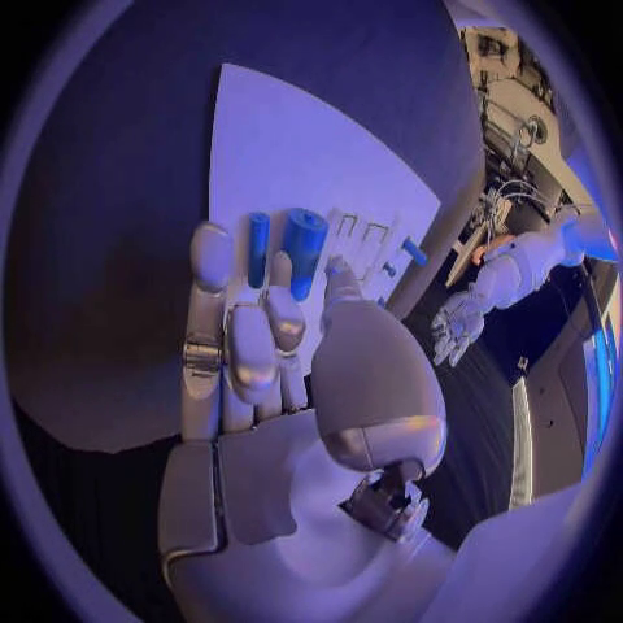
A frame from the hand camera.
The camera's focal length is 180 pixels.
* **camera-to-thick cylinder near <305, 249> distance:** 122 mm.
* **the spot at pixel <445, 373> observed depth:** 1115 mm.
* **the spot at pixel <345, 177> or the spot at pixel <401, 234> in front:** The spot at pixel <345, 177>.
